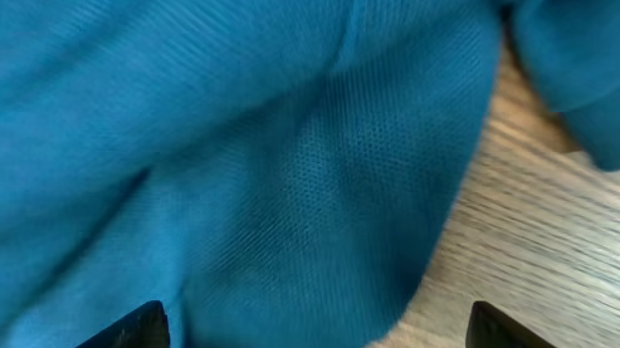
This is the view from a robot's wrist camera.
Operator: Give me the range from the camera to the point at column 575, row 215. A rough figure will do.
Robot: Around 10 cm.
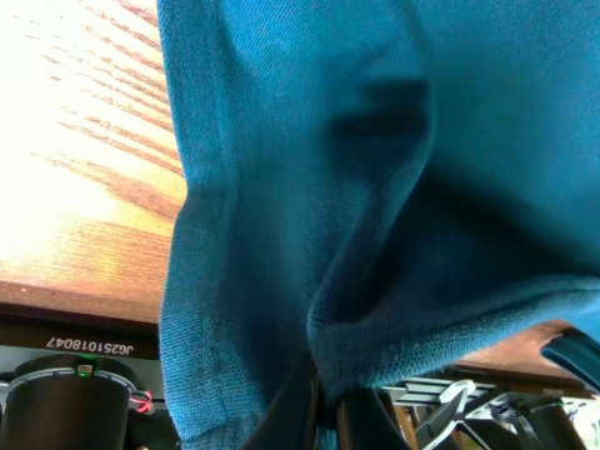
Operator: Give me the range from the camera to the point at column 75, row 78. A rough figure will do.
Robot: Around 16 cm.
